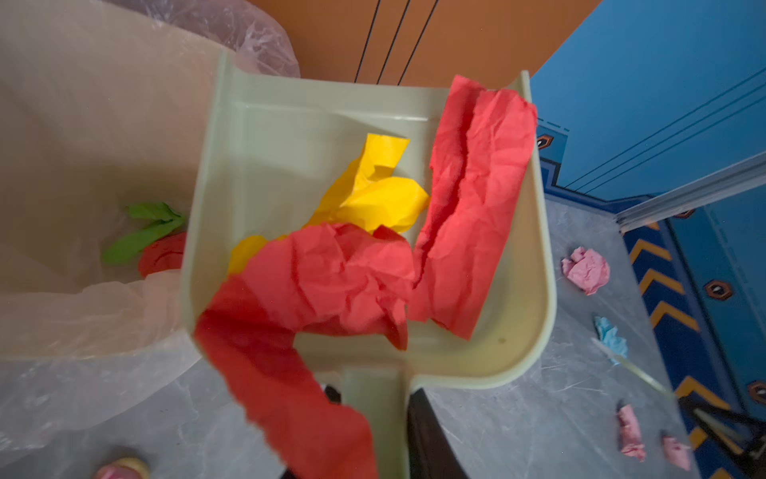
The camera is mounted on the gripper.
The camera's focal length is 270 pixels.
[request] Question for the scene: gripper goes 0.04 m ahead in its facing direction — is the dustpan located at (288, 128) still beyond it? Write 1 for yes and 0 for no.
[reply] 1
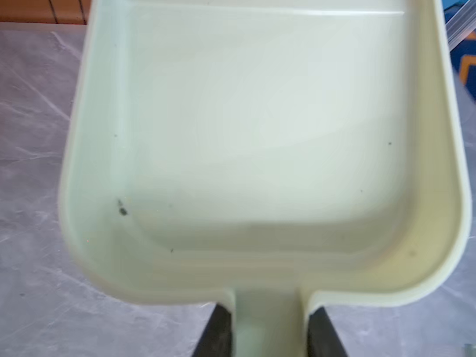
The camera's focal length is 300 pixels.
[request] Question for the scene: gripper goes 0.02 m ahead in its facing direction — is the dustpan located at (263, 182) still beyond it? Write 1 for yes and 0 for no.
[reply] 1
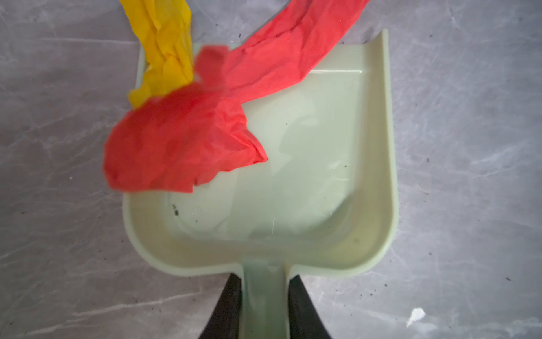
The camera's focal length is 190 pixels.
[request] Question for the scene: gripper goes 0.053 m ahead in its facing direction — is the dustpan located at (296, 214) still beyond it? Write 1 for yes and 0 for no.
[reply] 0
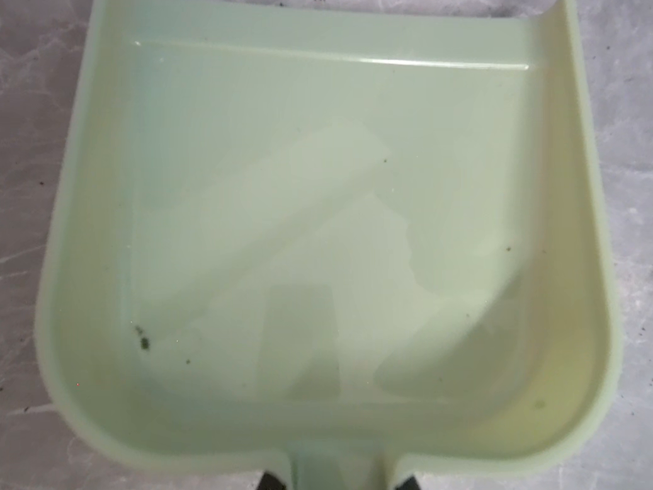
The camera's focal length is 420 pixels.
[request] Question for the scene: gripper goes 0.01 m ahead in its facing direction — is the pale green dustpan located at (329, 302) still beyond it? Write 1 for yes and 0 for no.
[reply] 1
